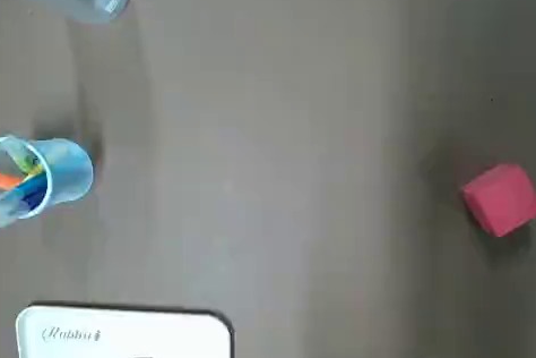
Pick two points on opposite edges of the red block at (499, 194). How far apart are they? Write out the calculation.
Real size: about 7.9 cm
Endpoints: (486, 171), (518, 227)
Size in pixels = sqrt((518 - 486)^2 + (227 - 171)^2) = 64 px
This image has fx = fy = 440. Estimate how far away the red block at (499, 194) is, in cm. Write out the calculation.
Distance = focal length * real size / size in pixels = 440 * 7.9 / 64 = 54.3 cm
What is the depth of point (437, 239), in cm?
57.6
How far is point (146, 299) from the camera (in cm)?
60.9
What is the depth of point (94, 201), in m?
0.583
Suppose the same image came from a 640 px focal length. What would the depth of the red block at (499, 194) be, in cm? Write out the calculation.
Distance = focal length * real size / size in pixels = 640 * 7.9 / 64 = 79.0 cm
